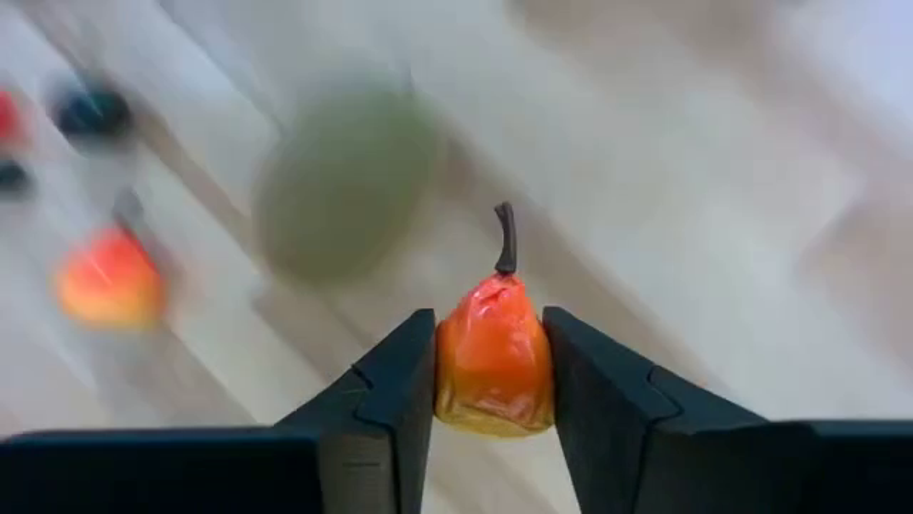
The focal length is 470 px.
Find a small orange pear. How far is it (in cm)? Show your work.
Pixel: (495, 359)
Edge pixels: (442, 320), (539, 320)
Apparent size = 539 − 442 = 97 px
Real size ≈ 2.0 cm
Distance = focal length × real size ÷ apparent size = 470 × 2.0 ÷ 97 = 9.7 cm
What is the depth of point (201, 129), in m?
0.181
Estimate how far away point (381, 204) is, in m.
0.172
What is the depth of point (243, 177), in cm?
17.9
